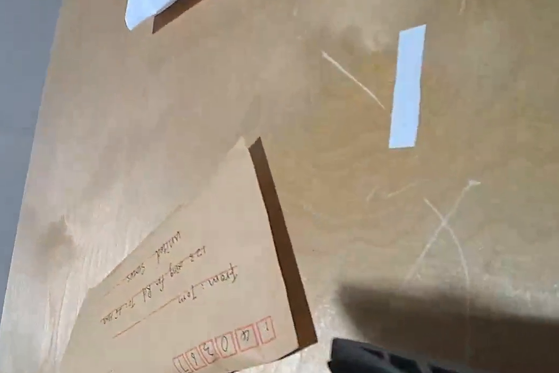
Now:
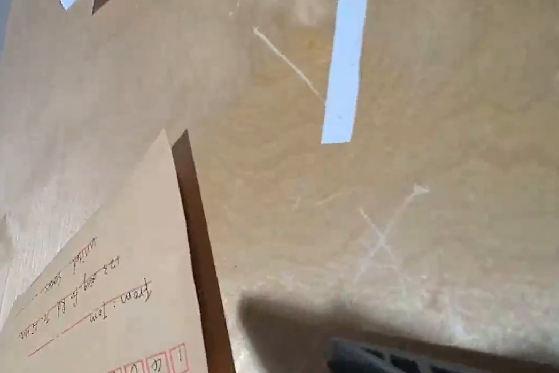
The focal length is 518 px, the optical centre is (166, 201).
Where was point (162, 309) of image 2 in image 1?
[249, 288]
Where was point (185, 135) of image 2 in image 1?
[259, 141]
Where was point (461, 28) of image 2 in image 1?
[504, 58]
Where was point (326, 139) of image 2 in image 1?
[393, 144]
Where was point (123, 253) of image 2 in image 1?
[208, 243]
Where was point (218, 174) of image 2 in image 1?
[293, 174]
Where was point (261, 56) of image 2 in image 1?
[331, 76]
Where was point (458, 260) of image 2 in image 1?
[506, 235]
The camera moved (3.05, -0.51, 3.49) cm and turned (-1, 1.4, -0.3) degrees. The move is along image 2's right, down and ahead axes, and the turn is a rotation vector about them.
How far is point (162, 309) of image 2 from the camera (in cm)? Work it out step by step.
Same point in image 1: (249, 288)
Lens distortion: small
With the camera's turn undone = (249, 288) rotated by (1, -1.4, 0.3) degrees = (235, 279)
Shift in x = 235 - 162 = 73 px
Pixels from centre = 235 - 166 = 69 px
Depth = (focal length * move right - pixels from centre * move ahead) / shift = (518 * 3.05 - 69 * 3.49) / 73 = (1579.9 - 240.81) / 73 = 1339.09 / 73 = 18.3 cm
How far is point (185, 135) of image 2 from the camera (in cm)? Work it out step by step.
Same point in image 1: (259, 141)
Lens distortion: small
With the camera's turn undone = (259, 141) rotated by (1, -1.4, 0.3) degrees = (247, 133)
Shift in x = 247 - 185 = 62 px
Pixels from centre = 247 - 166 = 81 px
Depth = (focal length * move right - pixels from centre * move ahead) / shift = (518 * 3.05 - 81 * 3.49) / 62 = (1579.9 - 282.69) / 62 = 1297.21 / 62 = 20.9 cm
